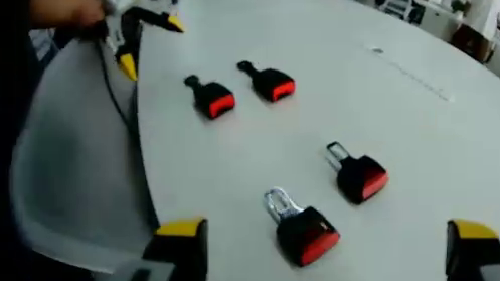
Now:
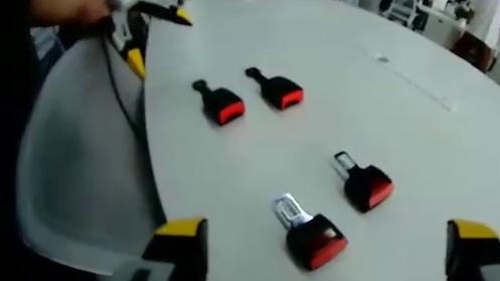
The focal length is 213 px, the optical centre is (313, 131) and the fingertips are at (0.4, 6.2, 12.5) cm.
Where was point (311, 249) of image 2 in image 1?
[302, 243]
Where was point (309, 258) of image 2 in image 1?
[299, 253]
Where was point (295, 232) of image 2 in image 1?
[285, 225]
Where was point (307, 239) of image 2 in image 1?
[297, 233]
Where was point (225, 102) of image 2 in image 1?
[216, 96]
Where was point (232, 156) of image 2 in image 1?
[223, 150]
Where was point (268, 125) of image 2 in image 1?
[259, 117]
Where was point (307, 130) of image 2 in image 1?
[298, 121]
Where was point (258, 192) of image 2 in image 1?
[248, 185]
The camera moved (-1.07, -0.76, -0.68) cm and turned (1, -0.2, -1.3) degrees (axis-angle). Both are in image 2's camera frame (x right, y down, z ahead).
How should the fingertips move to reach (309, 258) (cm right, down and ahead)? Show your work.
In image 1: (299, 253)
Lens distortion: too large to triangulate
Depth ≈ 17.9 cm
Right of the camera ≈ -0.4 cm
Down from the camera ≈ 12.2 cm
Offset = (right, down, depth) − fingertips = (-0.4, 12.2, 17.9) − (0.4, 6.2, 12.5) = (-0.8, 6.0, 5.4) cm
Would the fingertips close on that exact spot? no
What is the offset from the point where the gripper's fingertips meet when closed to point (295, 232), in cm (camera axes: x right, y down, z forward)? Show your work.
In image 1: (285, 225)
Lens distortion: small
With the camera's turn undone = (285, 225) rotated by (-1, 0.2, 1.3) degrees = (283, 229)
Shift in x = 283 − 295 = -12 px
Pixels from centre = 283 − 313 = -30 px
Depth = (focal length × move right − pixels from centre × move ahead) / shift = (213 × (-1.07) − (-30) × (-0.68)) / (-12) = (-227.91 − 20.4) / (-12) = -248.31 / (-12) = 20.7 cm
Right of the camera ≈ -2.0 cm
Down from the camera ≈ 10.6 cm
Offset = (right, down, depth) − fingertips = (-2.0, 10.6, 20.7) − (0.4, 6.2, 12.5) = (-2.4, 4.4, 8.2) cm
Would the fingertips close on that exact spot? no
